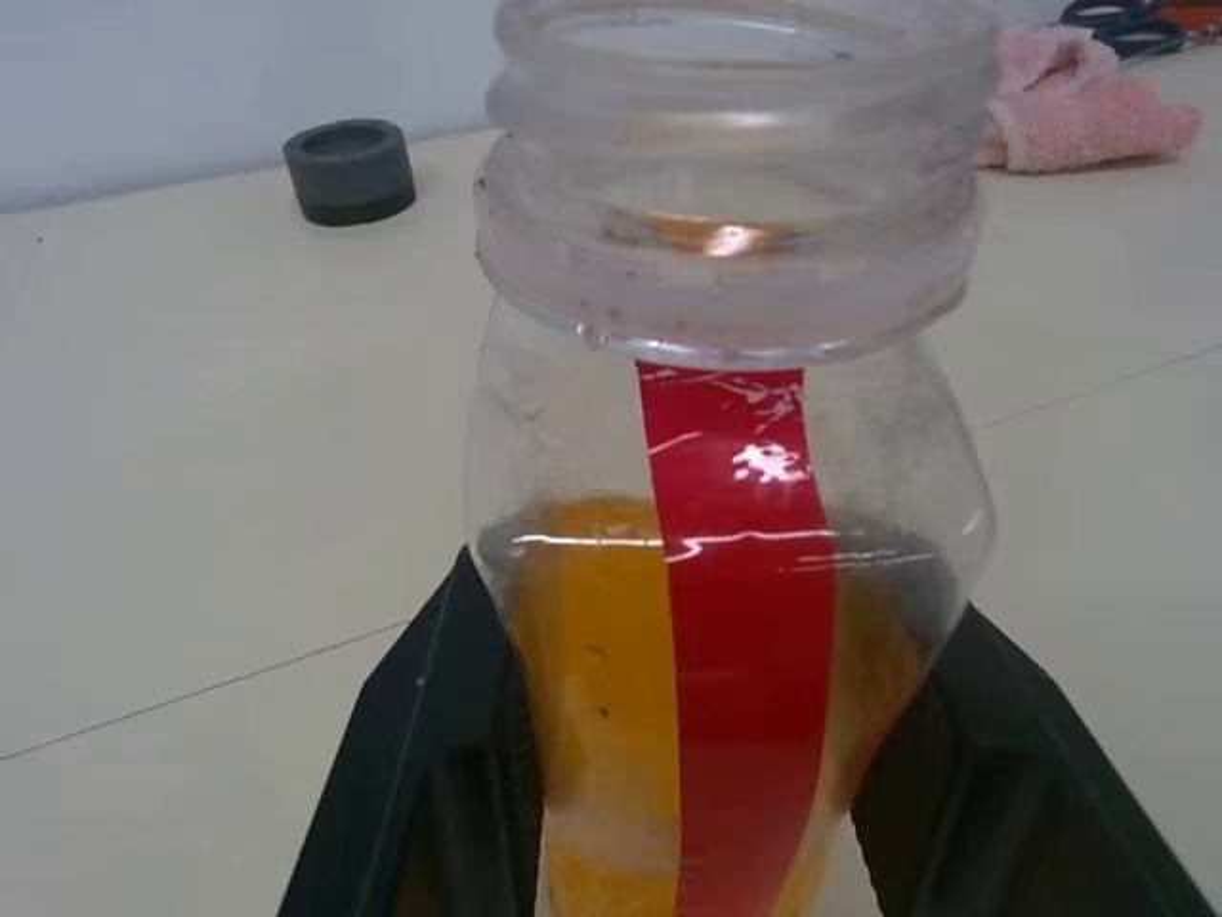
Which way in the image, up or down, should the robot move the red strip to put it at the pink cloth at column 1079, row 100? up
Quick check: is the dark round cap at column 354, row 170 more than 100 mm wide? no
does moving the dark round cap at column 354, row 170 to the drink mean bringing it closer to the camera or farther from the camera? closer
The pink cloth at column 1079, row 100 stays put while the drink is moved to it. Is that move closer to the camera or farther from the camera? farther
